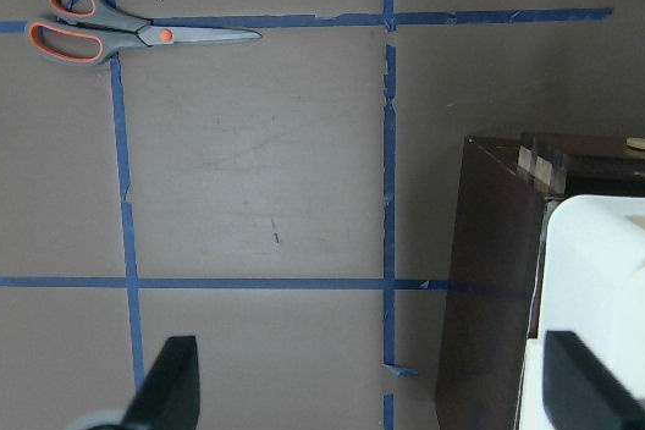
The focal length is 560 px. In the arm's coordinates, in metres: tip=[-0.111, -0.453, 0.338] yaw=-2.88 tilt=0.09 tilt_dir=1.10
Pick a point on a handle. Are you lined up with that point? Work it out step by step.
Handle: at (104, 16)
Where the gripper would land: (360, 144)
Offset right in the picture ≈ -0.221 m
Offset up in the picture ≈ 0.112 m
Picture right, in the arm's axes = (cos(yaw), sin(yaw)) = (cos(-2.88), sin(-2.88)) = (-0.966, -0.259)
Picture up, in the arm's axes = (-sin(yaw), cos(yaw)) = (0.259, -0.966)
Move = offset right · picture right + offset up · picture up = -0.221 · (-0.966, -0.259) + 0.112 · (0.259, -0.966) = (0.242, -0.051) m
Goal = tip + move = (-0.111, -0.453) + (0.242, -0.051) = (0.131, -0.504) m
Length of the move = √(0.242² + (-0.051)²) = 0.247 m
Lined up (within 0.02 m)? 0.247 ≥ 0.02, so no
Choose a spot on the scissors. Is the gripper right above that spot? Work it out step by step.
Scissors: at (84, 39)
Where the gripper would land: (360, 144)
Offset right in the picture ≈ -0.241 m
Offset up in the picture ≈ 0.093 m
Picture right, in the arm's axes = (cos(yaw), sin(yaw)) = (cos(-2.88), sin(-2.88)) = (-0.966, -0.259)
Picture up, in the arm's axes = (-sin(yaw), cos(yaw)) = (0.259, -0.966)
Move = offset right · picture right + offset up · picture up = -0.241 · (-0.966, -0.259) + 0.093 · (0.259, -0.966) = (0.257, -0.027) m
Goal = tip + move = (-0.111, -0.453) + (0.257, -0.027) = (0.146, -0.480) m
Length of the move = √(0.257² + (-0.027)²) = 0.258 m
Lined up (within 0.02 m)? 0.258 ≥ 0.02, so no
